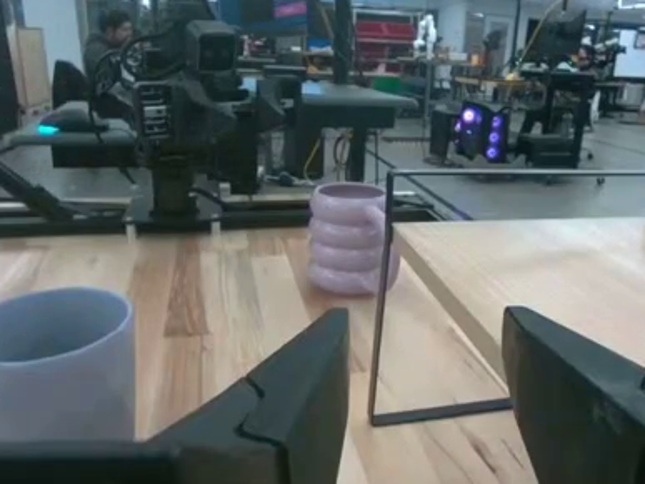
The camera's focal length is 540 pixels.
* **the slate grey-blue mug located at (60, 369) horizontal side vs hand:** left
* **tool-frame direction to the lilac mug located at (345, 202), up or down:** down
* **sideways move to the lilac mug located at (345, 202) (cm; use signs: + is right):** -4.1
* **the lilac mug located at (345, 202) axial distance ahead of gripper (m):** 0.416
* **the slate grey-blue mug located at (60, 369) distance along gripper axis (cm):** 13.1
